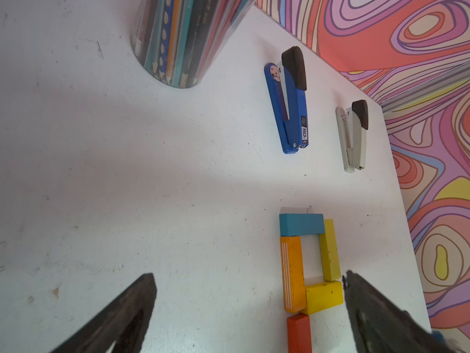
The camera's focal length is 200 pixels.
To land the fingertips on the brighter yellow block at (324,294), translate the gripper 0.110 m to the right, 0.185 m down and 0.117 m forward.
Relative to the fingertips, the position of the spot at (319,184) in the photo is higher.
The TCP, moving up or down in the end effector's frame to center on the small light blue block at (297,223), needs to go 0.097 m down.
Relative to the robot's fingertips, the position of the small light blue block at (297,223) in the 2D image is higher.
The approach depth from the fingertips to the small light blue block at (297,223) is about 0.157 m.
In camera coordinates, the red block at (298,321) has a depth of 0.253 m.
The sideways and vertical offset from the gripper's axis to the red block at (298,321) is 0.065 m to the right and 0.184 m down.
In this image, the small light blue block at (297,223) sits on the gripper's right.
